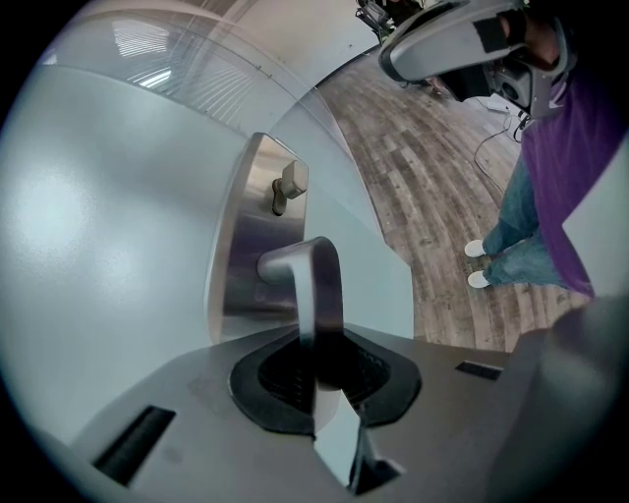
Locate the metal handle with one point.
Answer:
(313, 280)

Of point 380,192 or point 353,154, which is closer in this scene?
point 380,192

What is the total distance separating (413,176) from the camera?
660 mm

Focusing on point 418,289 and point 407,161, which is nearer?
point 418,289

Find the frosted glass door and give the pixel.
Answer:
(109, 227)

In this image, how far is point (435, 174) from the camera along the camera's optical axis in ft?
1.91

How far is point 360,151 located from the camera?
1.01m

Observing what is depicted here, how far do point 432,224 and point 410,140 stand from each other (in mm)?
653

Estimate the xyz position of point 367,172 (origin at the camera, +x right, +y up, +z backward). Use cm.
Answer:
(34.1, 52.3, -89.1)

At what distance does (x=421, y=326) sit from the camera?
439mm

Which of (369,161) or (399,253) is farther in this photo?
(369,161)

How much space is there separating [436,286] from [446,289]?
0.04m

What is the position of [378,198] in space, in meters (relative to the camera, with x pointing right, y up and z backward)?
(0.351, 0.290, -0.765)

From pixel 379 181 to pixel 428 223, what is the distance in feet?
1.33

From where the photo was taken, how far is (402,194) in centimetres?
67.3

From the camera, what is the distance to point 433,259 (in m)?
0.49

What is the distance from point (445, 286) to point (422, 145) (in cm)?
83.0

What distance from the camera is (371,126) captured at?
104.4 cm

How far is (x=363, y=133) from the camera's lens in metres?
1.08
